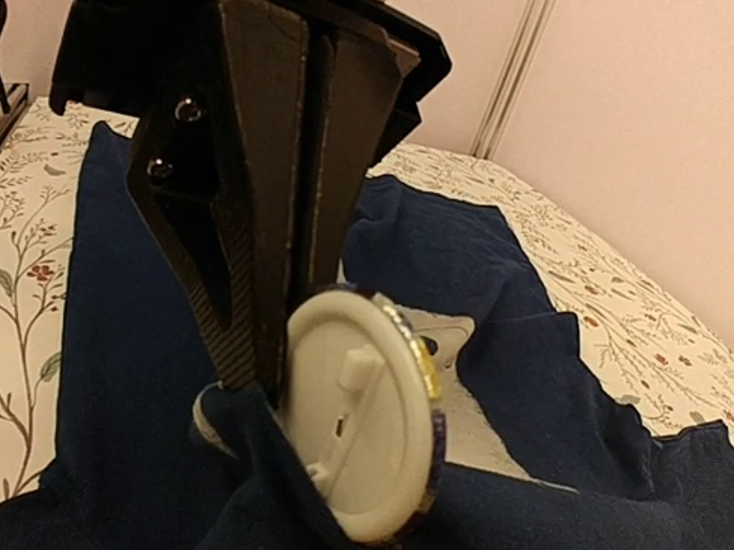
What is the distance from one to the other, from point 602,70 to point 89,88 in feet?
2.42

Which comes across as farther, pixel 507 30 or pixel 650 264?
pixel 507 30

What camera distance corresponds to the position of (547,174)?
0.76m

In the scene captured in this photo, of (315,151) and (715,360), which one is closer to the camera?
(315,151)

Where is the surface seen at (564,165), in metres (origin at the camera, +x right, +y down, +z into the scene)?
(0.298, -0.169, 0.729)

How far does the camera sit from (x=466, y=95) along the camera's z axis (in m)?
0.82

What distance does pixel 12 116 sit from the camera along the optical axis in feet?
1.45

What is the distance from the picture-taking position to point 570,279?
1.580 feet

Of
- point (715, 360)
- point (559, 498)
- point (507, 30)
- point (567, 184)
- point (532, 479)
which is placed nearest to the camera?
point (559, 498)

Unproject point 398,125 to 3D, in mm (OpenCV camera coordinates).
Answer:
(9, -45, 149)

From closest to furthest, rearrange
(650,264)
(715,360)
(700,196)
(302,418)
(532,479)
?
(302,418) < (532,479) < (715,360) < (700,196) < (650,264)

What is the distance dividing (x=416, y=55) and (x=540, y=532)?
6.99 inches

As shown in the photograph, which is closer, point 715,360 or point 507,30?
point 715,360

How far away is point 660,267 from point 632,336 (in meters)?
0.23

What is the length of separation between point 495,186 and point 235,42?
2.142 ft

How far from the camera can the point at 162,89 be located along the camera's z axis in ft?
0.36

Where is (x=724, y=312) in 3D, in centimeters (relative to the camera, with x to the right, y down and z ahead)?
(42.0, 3.9, 50.4)

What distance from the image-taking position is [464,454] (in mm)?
227

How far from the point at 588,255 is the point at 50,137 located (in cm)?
58.6

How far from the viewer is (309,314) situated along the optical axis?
0.08m

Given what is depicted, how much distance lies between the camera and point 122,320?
0.24m

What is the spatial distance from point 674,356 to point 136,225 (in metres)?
0.45

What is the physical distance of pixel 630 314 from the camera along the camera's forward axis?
1.508 ft
